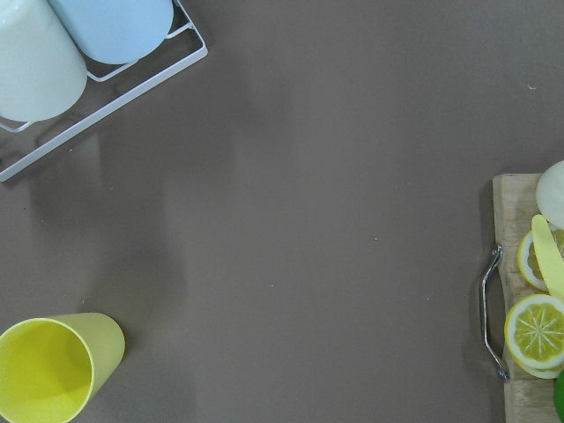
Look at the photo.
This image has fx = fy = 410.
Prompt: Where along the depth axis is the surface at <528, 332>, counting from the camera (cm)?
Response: 32.3 centimeters

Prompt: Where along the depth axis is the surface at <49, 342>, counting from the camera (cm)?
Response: 33.5 centimeters

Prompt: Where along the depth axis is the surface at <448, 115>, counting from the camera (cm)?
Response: 37.1 centimeters

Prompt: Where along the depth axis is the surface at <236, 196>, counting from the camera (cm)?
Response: 36.7 centimeters

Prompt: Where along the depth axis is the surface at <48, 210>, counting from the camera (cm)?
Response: 36.6 centimeters

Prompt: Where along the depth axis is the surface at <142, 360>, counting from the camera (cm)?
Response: 35.6 centimeters

